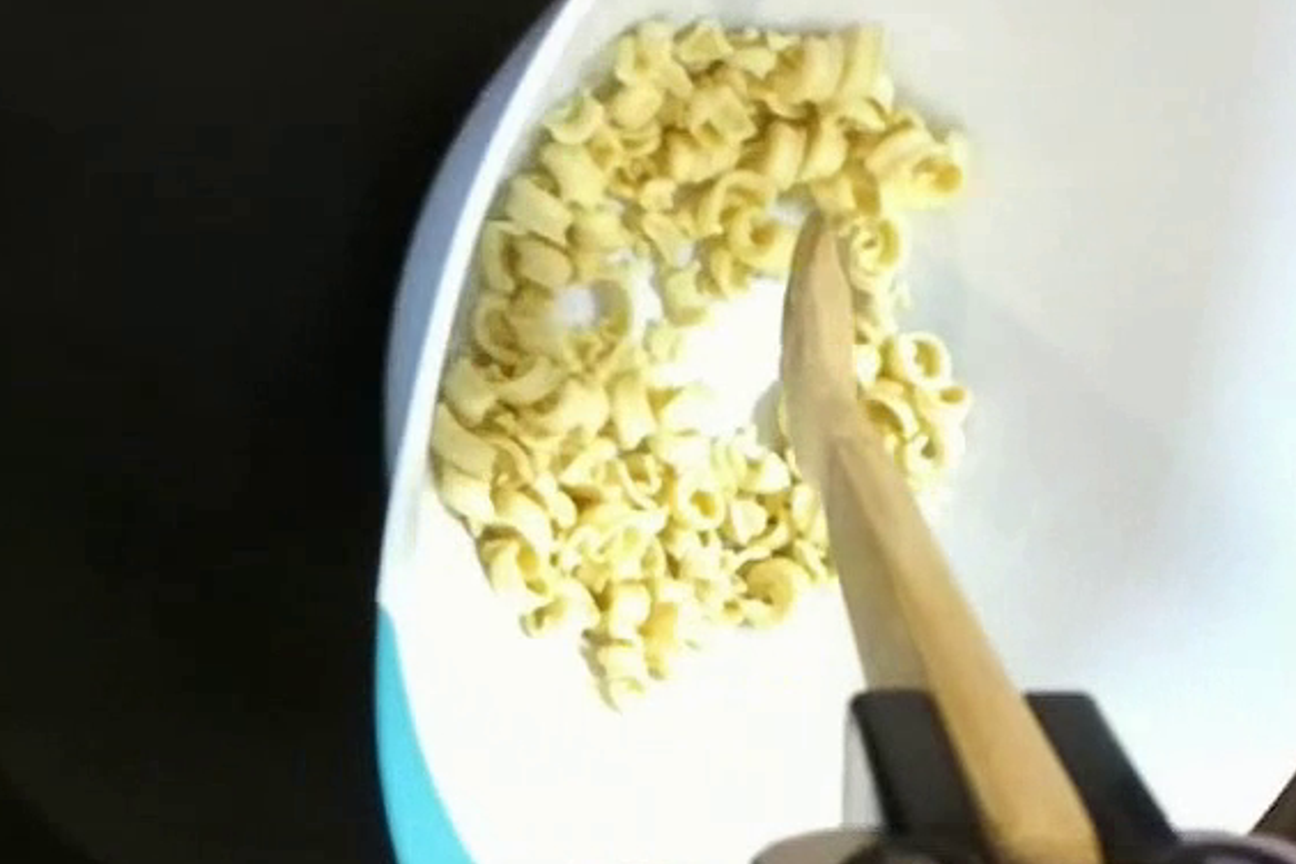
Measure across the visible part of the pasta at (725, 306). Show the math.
True size ~ 17.5 cm
Edge pixels: (473, 553), (920, 116)
Size in pixels = sqrt((920 - 473)**2 + (553 - 116)**2) = 625 px
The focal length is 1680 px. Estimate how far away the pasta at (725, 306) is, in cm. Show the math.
Depth = focal length * true size / size in pixels = 1680 * 17.5 / 625 = 47.0 cm
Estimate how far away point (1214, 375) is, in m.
0.468
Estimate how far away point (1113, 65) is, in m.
0.439
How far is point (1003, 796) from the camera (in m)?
0.145
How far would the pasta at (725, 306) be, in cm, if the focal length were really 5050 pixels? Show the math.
Depth = focal length * true size / size in pixels = 5050 * 17.5 / 625 = 141.4 cm
